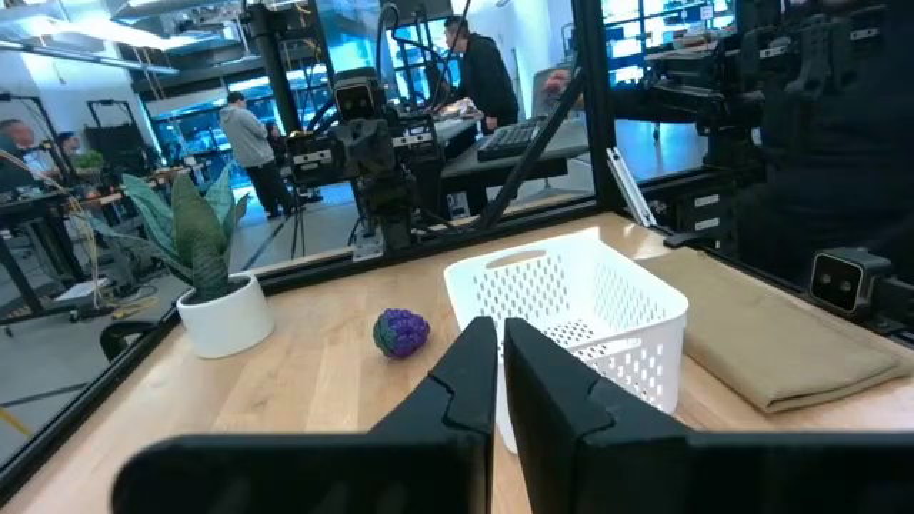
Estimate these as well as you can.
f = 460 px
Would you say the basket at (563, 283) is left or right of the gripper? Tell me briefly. The basket at (563, 283) lies to the gripper's right.
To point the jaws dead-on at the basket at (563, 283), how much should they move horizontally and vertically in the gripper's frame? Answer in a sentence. It's 8.9 centimetres to the right and 12.0 centimetres down in the gripper's frame.
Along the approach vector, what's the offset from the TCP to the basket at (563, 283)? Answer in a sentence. The gripper's remaining advance to be level with the basket at (563, 283) is 32.4 centimetres.
